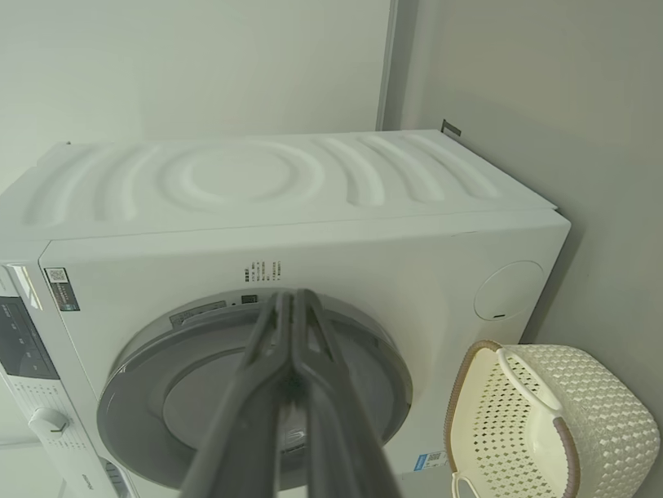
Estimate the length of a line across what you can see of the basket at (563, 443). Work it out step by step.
True size ≈ 30.7 cm
Edge pixels: (445, 443), (660, 443)
Apparent size = 660 - 445 = 215 px
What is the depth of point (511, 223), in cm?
52.9
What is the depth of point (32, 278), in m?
0.455
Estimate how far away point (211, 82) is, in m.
0.965
